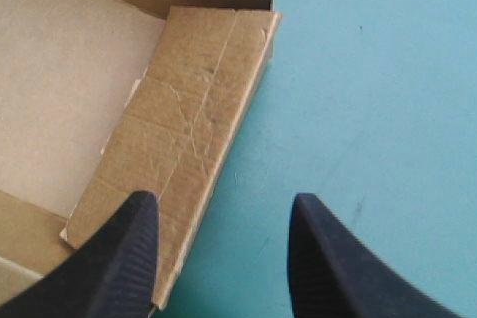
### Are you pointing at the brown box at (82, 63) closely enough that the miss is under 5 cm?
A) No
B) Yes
A)

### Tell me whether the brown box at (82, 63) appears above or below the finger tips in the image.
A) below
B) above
B)

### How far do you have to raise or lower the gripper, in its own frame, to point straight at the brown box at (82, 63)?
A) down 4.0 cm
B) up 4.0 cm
A)

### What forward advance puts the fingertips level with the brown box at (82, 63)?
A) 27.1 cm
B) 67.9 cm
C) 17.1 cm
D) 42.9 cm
A)

